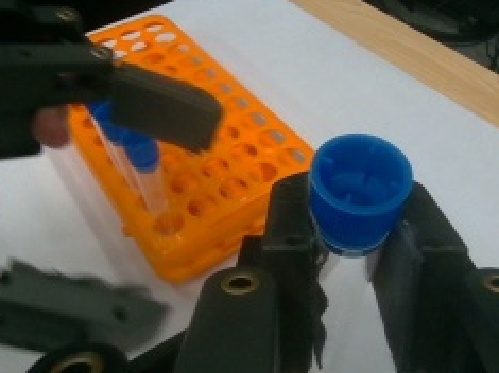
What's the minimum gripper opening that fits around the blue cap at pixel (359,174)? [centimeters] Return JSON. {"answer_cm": 1.7}
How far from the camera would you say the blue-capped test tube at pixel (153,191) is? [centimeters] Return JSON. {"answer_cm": 24.1}
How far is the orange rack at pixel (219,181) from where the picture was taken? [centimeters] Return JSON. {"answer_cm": 29.2}
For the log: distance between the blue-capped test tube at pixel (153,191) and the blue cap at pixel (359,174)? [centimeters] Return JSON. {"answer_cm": 17.7}
